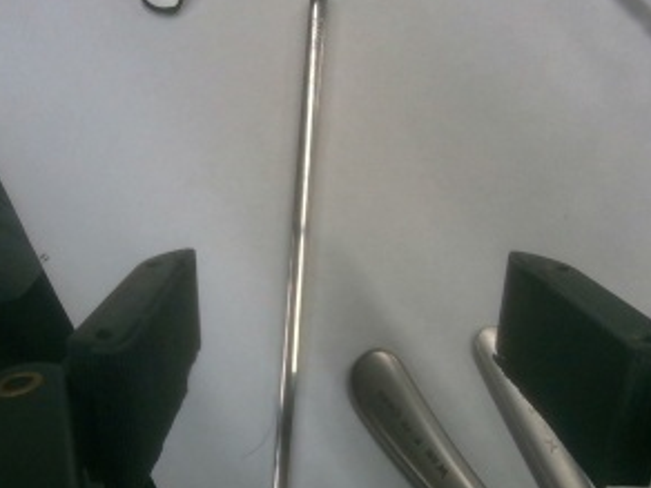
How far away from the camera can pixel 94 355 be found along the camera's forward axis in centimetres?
6.4

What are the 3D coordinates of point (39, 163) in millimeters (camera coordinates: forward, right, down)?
(164, -100, -28)

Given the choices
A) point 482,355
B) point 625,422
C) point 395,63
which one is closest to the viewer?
point 625,422

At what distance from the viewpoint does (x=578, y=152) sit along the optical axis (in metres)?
0.168

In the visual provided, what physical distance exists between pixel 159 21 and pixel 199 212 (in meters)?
0.078

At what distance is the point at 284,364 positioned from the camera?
0.149m

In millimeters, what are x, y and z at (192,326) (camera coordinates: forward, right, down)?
(95, -26, 16)

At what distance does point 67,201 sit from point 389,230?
0.357 ft

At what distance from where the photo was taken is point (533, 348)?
9.0cm

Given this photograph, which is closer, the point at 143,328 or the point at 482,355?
the point at 143,328

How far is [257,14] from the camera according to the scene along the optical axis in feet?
0.589

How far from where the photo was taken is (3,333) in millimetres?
202

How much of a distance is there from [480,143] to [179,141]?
0.104 m

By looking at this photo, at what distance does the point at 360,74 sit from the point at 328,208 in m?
0.051

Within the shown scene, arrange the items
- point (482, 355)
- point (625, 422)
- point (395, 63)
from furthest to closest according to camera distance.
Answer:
1. point (395, 63)
2. point (482, 355)
3. point (625, 422)

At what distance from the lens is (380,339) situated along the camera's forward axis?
0.152 metres

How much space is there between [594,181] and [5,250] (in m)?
0.248

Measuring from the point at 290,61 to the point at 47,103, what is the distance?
0.089m

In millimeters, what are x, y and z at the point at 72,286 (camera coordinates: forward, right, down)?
(154, -82, 14)

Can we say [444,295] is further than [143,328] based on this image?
Yes

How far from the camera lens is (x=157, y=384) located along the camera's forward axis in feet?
0.247

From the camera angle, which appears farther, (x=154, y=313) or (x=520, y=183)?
(x=520, y=183)

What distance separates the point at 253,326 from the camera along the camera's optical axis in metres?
0.152
